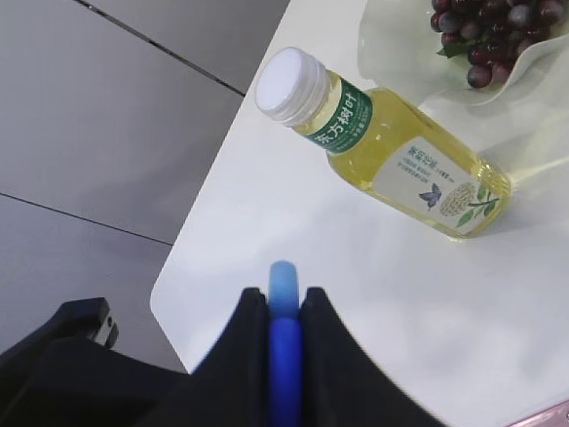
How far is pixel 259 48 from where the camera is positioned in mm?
1110

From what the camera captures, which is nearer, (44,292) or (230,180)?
(230,180)

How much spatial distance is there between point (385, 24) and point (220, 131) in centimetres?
74.3

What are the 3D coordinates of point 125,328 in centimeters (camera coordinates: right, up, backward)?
(-42.3, -30.4, -128.8)

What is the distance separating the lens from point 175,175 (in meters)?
1.168

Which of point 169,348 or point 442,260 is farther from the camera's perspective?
point 169,348

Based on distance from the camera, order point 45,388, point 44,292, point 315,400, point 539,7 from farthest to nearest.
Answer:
point 44,292 → point 539,7 → point 45,388 → point 315,400

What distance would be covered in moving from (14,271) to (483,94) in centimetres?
106.9

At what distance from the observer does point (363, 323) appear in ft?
1.394

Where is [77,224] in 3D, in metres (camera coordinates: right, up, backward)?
(-0.476, -0.025, -1.109)

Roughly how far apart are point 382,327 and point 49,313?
1.013 m

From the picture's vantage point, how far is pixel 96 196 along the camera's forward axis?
43.35 inches

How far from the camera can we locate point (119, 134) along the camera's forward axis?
3.456 feet

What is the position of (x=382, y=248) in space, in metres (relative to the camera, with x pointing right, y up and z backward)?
(0.089, -0.031, -0.435)

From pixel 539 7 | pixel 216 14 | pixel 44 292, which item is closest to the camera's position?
pixel 539 7

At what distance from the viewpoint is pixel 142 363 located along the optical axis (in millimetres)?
147

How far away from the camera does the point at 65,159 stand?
102.8 cm

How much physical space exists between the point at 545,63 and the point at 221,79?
0.834 m

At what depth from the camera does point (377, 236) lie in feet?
1.454

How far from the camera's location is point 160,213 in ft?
3.938

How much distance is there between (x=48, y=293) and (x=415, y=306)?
1.018 m

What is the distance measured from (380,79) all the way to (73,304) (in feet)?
1.079

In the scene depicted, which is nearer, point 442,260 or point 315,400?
point 315,400
